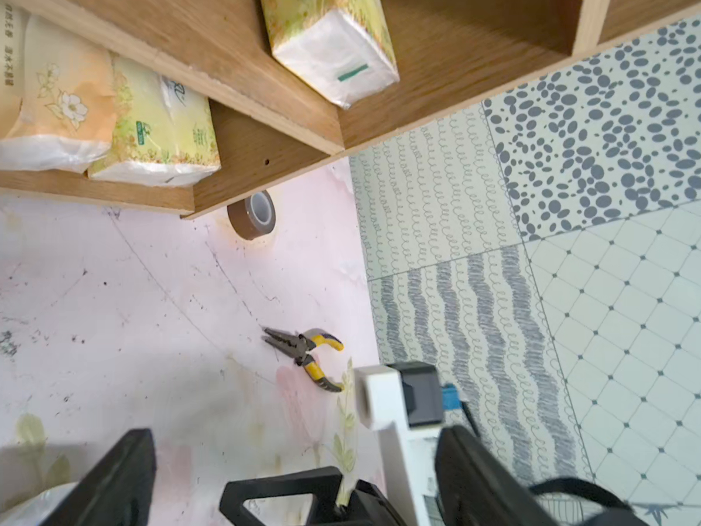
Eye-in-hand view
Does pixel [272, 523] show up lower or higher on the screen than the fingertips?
Lower
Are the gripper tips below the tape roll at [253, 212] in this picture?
Yes
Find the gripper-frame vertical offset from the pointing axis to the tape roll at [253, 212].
Down: 9.4 cm
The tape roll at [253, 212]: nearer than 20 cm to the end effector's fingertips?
No
